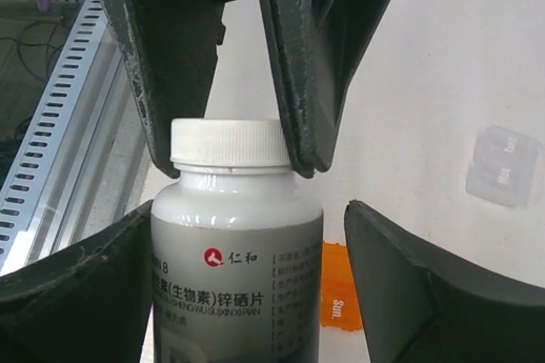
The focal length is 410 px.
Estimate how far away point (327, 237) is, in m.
0.323
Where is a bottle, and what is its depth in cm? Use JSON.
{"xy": [238, 235], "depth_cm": 9.8}
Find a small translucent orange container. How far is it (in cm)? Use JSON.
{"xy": [340, 311], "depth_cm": 27.7}
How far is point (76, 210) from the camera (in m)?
0.348
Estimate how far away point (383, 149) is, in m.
0.350
